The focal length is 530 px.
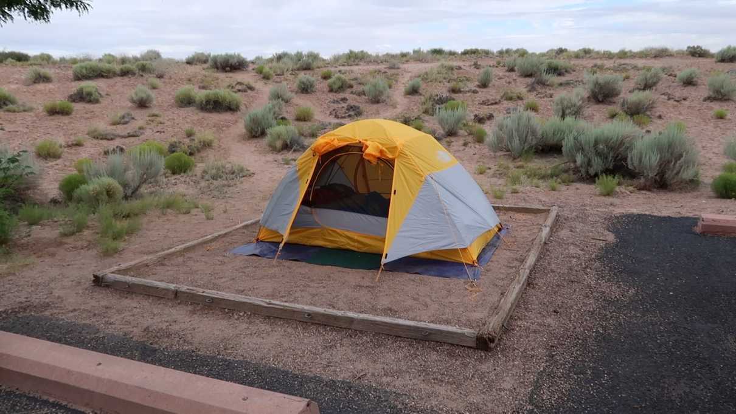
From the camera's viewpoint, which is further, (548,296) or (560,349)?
(548,296)

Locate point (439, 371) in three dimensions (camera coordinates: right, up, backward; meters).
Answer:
(0.55, -1.26, -4.09)

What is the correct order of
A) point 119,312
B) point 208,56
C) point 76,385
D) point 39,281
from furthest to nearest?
point 208,56, point 39,281, point 119,312, point 76,385

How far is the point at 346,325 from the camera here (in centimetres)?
481

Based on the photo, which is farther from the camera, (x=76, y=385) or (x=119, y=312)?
(x=119, y=312)

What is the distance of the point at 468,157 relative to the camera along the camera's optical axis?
13.6 m

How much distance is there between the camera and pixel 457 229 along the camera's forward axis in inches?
248

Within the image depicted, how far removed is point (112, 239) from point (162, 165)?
402 cm

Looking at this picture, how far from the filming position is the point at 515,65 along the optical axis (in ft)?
80.0

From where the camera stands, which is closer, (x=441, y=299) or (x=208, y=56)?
(x=441, y=299)

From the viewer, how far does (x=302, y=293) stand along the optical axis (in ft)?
18.6

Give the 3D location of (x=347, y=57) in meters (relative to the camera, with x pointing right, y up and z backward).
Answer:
(-1.31, 9.33, -33.25)

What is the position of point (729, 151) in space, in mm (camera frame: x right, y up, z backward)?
(7616, 1179, -11234)

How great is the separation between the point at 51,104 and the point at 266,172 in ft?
27.5

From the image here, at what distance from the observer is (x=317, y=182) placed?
746 cm

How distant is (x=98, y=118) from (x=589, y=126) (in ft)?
47.0

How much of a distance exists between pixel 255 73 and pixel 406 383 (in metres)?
23.2

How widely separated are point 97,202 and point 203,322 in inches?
223

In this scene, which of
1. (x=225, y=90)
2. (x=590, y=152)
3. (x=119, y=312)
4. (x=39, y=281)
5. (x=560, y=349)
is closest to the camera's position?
(x=560, y=349)

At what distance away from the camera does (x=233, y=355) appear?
4430 mm

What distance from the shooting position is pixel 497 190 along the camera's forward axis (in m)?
10.3

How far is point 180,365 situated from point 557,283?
3898mm

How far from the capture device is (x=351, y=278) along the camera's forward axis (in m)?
6.12
